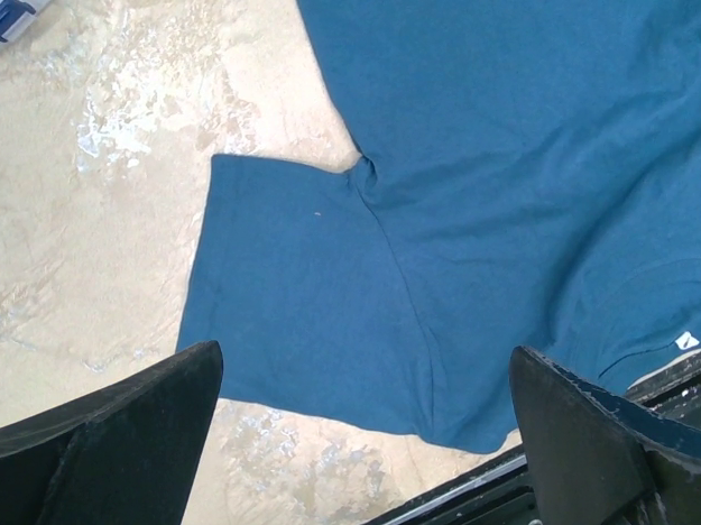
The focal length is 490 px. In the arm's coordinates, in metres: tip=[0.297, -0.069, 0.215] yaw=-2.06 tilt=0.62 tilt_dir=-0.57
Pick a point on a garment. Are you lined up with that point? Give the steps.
Garment: at (591, 202)
Where the gripper would land if lowered vertically: (359, 242)
Gap right in the image ≈ 0.168 m
Gap up in the image ≈ 0.029 m
Image right, in the arm's axes = (cos(yaw), sin(yaw)) = (cos(-2.06), sin(-2.06)) = (-0.470, -0.883)
Image up, in the arm's axes = (-sin(yaw), cos(yaw)) = (0.883, -0.470)
Move = gap right * image right + gap up * image up = 0.168 * (-0.470, -0.883) + 0.029 * (0.883, -0.470) = (-0.053, -0.162) m
Target = tip + move = (0.297, -0.069) + (-0.053, -0.162) = (0.244, -0.231) m
Distance to move = sqrt((-0.053)^2 + (-0.162)^2) = 0.170 m
Lined up (within 0.02 m)? 0.170 >= 0.02, so no
